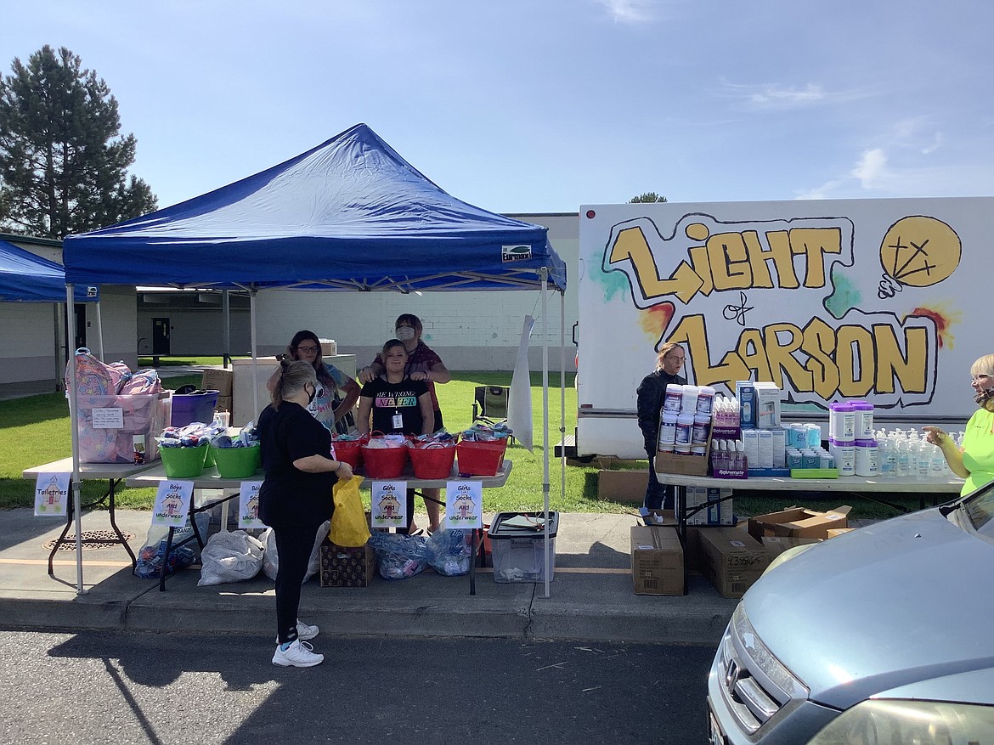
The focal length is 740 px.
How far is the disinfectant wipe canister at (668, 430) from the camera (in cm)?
476.2
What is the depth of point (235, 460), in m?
4.95
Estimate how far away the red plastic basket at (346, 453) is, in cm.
502.7
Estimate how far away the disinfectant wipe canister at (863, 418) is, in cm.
472.3
